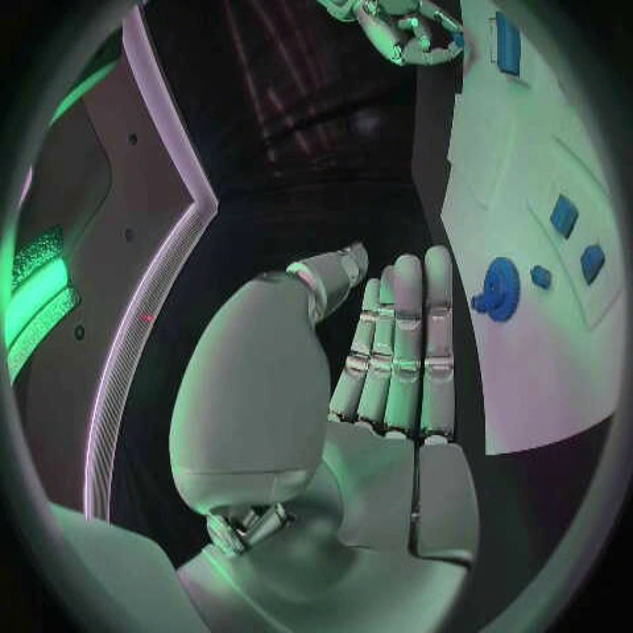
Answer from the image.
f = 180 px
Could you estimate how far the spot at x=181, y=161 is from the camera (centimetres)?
It's 101.0 cm away.
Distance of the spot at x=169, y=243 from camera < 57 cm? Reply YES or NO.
NO
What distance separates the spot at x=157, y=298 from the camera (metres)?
It's about 0.989 m away.
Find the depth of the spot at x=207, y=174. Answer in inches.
Roughly 46.1 in from the viewpoint.
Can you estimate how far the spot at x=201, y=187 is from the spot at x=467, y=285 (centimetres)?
I get 181.7 cm.
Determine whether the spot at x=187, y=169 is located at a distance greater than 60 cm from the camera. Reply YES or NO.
YES
